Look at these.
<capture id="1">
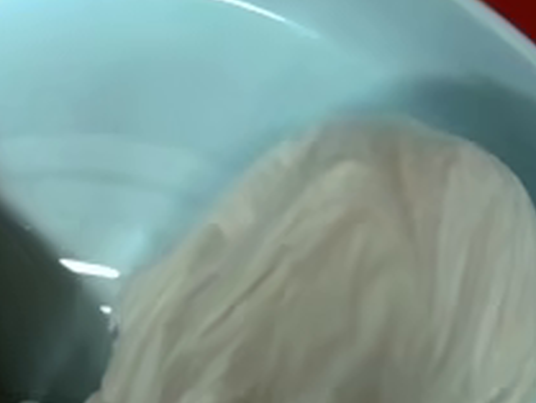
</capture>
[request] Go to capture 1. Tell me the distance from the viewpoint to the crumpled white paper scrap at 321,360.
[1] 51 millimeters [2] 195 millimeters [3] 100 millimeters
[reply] 3
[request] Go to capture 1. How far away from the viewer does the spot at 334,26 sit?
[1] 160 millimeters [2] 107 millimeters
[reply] 2
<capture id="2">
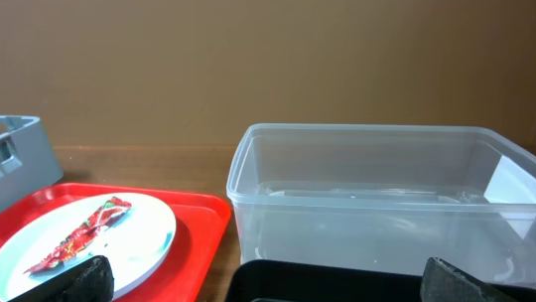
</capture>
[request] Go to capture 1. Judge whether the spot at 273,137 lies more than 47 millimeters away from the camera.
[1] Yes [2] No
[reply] 1
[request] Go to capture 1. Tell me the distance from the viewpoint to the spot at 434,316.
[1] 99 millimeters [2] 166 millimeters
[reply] 1
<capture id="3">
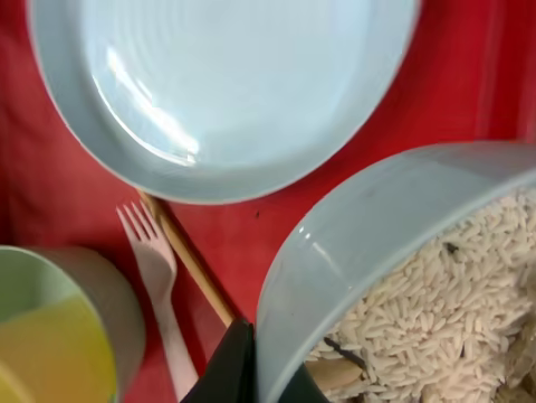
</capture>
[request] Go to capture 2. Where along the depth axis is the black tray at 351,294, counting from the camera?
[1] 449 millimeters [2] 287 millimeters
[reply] 2
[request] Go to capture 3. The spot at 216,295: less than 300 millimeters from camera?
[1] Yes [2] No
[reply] 1
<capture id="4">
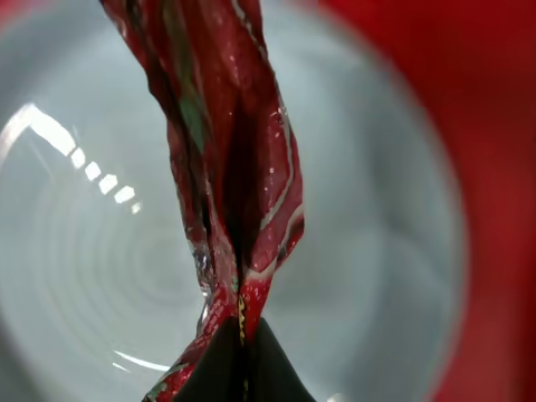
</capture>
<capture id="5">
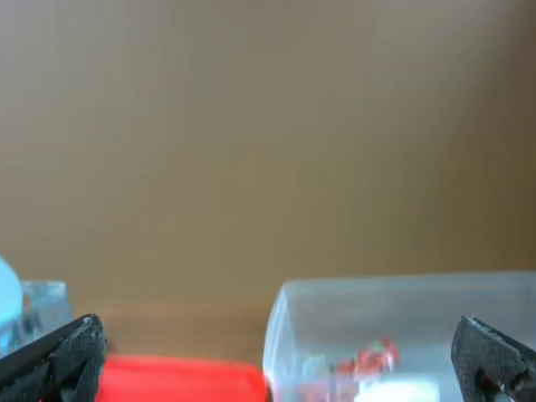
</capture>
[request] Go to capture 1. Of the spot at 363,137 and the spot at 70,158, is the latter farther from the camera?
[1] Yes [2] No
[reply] 1
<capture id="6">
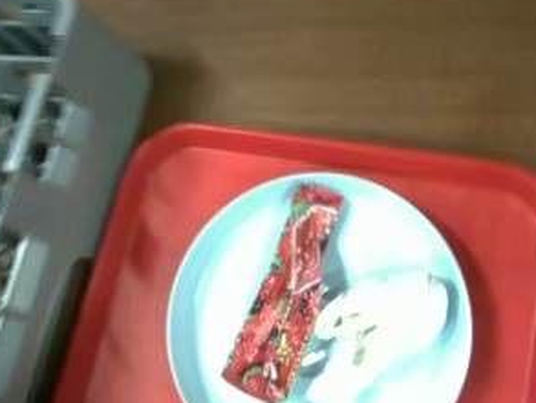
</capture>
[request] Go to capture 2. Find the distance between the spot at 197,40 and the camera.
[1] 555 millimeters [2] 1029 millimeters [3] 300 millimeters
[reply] 1
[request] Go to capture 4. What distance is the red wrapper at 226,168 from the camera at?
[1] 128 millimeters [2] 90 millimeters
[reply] 2
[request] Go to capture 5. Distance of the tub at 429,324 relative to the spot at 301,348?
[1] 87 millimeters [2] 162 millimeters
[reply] 2
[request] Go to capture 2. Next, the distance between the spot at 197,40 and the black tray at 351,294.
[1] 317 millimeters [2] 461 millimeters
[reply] 2
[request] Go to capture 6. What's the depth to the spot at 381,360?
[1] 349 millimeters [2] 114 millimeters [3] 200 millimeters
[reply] 1
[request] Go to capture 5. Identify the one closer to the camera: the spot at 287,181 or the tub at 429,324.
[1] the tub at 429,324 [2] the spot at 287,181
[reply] 1
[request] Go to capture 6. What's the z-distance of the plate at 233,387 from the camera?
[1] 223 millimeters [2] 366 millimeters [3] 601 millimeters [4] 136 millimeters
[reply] 2
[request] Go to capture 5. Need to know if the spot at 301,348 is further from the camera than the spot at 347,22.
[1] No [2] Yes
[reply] 1
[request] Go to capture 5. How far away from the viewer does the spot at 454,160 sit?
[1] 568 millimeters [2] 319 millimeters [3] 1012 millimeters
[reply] 1
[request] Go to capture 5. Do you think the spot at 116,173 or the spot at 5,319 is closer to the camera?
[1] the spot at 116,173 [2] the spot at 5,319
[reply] 2
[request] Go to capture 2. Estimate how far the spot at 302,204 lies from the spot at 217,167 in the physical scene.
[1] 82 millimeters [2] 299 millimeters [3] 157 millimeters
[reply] 2
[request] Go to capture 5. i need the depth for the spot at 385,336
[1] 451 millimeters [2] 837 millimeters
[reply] 1
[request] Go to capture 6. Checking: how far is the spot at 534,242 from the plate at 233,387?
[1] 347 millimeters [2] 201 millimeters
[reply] 2
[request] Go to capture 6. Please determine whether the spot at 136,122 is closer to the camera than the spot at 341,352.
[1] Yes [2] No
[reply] 2
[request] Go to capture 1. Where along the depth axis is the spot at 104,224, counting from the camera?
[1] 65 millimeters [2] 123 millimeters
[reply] 2
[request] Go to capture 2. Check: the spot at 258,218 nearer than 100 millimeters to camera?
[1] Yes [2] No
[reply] 2
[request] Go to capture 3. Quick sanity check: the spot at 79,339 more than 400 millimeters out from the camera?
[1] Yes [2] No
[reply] 2
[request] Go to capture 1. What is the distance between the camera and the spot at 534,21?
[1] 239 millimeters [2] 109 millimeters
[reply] 2
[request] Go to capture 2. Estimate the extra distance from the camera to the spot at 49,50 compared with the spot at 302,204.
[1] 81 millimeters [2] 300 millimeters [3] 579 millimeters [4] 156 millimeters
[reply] 2
